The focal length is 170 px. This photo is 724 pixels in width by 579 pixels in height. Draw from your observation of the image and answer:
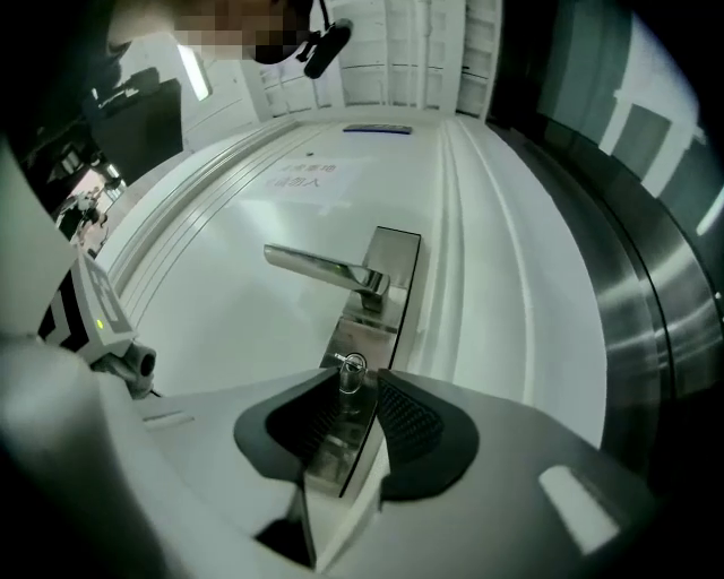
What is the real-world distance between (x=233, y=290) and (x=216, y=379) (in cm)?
13.3

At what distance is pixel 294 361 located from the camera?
176mm

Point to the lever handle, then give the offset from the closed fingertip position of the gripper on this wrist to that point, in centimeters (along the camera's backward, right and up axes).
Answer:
(319, 266), offset (-4.4, -2.9, 7.0)

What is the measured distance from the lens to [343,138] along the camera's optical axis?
21.51 inches

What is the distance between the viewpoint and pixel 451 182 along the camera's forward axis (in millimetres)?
270

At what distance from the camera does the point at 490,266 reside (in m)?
0.163

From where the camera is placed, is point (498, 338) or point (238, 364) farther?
point (238, 364)

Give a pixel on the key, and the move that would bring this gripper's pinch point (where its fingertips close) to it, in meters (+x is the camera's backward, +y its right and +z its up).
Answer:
[351, 368], offset (-0.049, -0.001, -0.028)

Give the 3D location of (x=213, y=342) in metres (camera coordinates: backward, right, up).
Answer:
(-0.192, -0.207, -0.082)

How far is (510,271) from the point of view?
0.493ft

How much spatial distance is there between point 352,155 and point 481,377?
0.575m

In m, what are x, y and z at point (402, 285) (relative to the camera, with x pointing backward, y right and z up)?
(-0.202, 0.051, -0.001)

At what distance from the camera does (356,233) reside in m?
0.264

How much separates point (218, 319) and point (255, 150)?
2.949ft

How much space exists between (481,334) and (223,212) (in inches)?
22.58

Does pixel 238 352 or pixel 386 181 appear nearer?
pixel 238 352

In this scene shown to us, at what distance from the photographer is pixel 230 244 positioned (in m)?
0.288

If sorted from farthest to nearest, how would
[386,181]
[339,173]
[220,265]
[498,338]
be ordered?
[339,173]
[386,181]
[220,265]
[498,338]

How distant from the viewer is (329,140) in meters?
0.546
